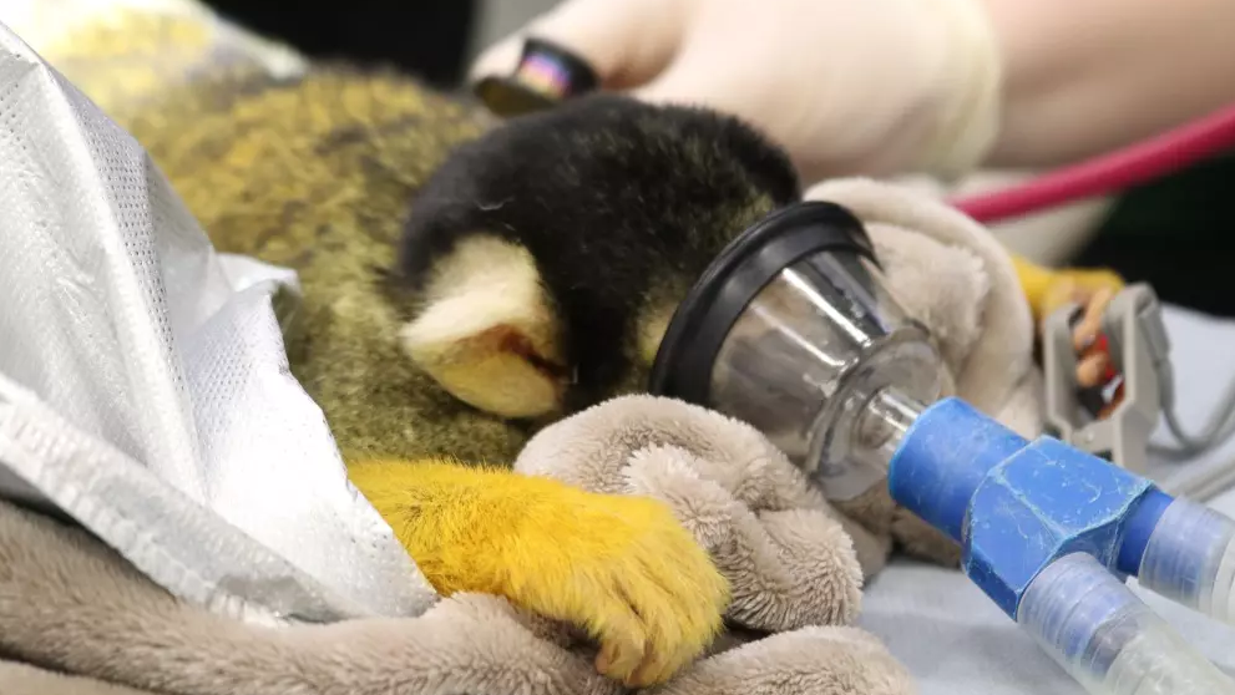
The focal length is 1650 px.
gripper aperture needed for the squirrel monkey at (482,313)? (Unit: inches) No need to be exact. Tell me briefly. About 3 in.
the depth at the blue plastic connector? (Unit: inches) No need to be exact. Tell me briefly. Roughly 9 in from the viewpoint.
narrower than 0.8 in, the anesthesia mask? Reply YES or NO. NO
